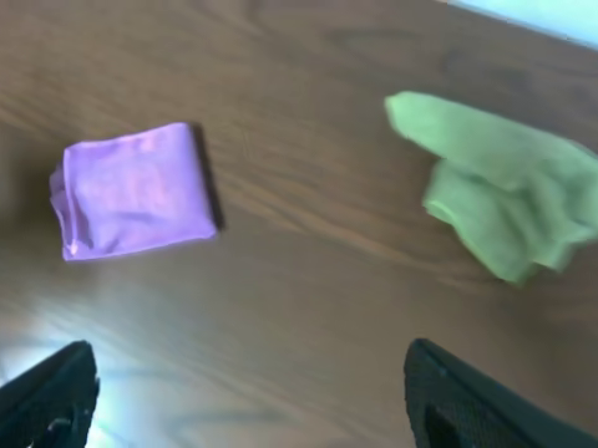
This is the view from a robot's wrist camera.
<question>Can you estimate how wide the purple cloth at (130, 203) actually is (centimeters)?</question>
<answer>15.9 cm</answer>
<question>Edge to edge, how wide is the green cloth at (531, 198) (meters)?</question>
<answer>0.127 m</answer>
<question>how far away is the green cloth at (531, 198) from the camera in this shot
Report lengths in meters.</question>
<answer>0.418 m</answer>
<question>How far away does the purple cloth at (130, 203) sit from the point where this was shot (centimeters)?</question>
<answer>42.9 cm</answer>
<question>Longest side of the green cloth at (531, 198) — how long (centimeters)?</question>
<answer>22.2 cm</answer>
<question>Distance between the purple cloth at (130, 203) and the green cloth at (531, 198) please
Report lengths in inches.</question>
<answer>16.6 in</answer>
